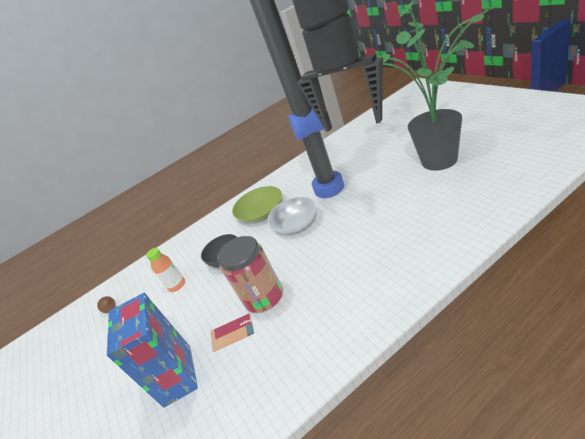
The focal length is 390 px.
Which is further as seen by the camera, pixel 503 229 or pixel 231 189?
pixel 231 189

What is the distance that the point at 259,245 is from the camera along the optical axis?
73.8 centimetres

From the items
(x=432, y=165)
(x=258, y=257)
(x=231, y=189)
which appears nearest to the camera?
(x=258, y=257)

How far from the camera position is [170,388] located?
65.7 centimetres

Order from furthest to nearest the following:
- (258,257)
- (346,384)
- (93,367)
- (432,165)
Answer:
(432,165) > (93,367) > (258,257) > (346,384)

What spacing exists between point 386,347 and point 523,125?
2.247 ft

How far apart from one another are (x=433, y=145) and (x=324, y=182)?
0.881 feet

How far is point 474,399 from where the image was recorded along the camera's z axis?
116.8 cm

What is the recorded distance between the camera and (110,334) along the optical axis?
61.3 cm

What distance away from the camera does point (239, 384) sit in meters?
0.66

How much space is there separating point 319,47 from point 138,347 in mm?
497

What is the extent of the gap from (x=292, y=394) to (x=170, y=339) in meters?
0.23

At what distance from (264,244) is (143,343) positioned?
1.311 ft

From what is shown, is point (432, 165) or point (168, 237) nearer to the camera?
point (432, 165)

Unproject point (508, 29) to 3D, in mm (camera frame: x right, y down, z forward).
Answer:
(1336, -1173, 2411)

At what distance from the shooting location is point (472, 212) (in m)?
0.79

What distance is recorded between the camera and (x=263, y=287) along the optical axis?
0.73m

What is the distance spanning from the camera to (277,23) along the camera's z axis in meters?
0.79

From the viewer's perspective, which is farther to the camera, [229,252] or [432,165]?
[432,165]

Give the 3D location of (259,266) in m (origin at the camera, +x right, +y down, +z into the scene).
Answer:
(-0.061, 0.086, 0.710)

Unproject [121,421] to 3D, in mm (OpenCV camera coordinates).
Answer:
(-300, 354, 682)

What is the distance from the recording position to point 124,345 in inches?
22.94

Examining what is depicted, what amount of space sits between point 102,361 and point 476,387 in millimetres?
1054
